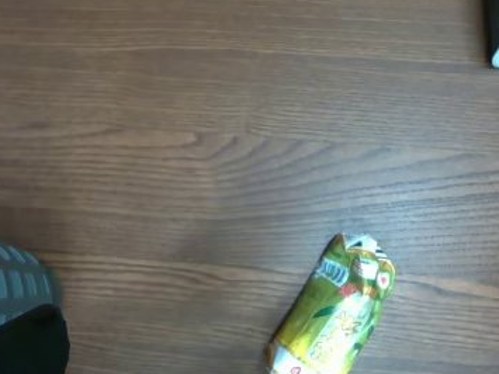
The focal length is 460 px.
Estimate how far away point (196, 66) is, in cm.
45.6
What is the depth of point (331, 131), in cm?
44.3
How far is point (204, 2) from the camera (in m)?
0.471
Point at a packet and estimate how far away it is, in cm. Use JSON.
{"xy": [329, 324], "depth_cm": 36.3}
